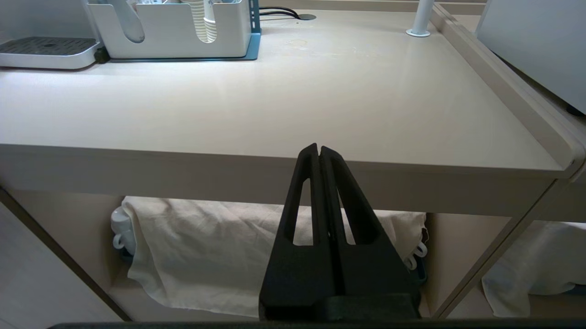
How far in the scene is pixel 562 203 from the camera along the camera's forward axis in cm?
40.5

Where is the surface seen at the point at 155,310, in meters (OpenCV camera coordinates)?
(-0.365, 0.382, 0.809)

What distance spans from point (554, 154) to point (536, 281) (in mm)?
493

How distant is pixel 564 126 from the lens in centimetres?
38.5

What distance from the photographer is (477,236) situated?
534mm

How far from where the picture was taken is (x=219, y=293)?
750mm

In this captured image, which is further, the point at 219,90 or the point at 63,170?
the point at 219,90

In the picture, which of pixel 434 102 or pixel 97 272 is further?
pixel 97 272

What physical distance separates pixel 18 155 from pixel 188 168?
0.24m

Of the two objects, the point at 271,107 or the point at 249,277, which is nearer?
the point at 271,107

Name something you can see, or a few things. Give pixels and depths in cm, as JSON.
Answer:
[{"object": "beige table", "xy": [274, 105], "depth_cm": 47.5}]

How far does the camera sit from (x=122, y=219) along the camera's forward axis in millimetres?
714

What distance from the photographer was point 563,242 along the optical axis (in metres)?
0.64

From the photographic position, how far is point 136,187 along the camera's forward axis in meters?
0.44

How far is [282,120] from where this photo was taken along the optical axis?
0.44 m

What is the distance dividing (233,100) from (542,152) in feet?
1.45

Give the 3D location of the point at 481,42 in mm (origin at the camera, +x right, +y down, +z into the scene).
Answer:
(413, -276, 645)

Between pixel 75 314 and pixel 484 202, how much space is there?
1.01 meters
